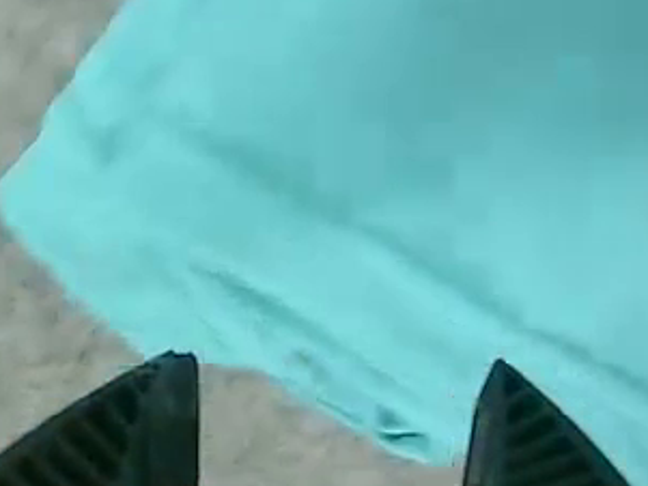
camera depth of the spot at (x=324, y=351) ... 222 mm.
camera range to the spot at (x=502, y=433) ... 115 mm.
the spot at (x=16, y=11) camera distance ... 200 mm.
